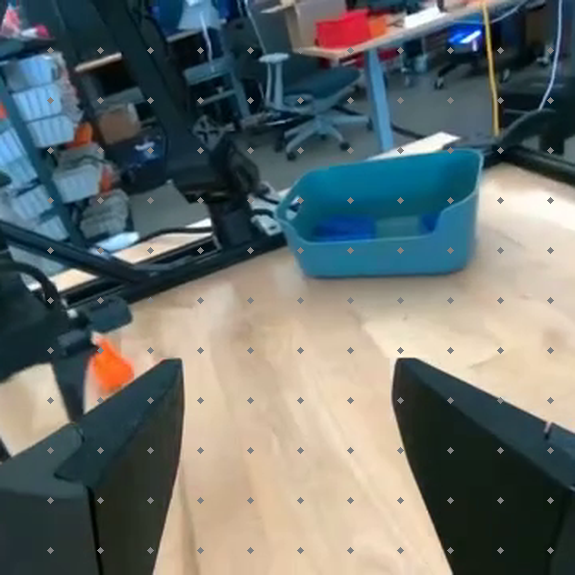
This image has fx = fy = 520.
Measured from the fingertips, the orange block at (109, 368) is 43 centimeters away.
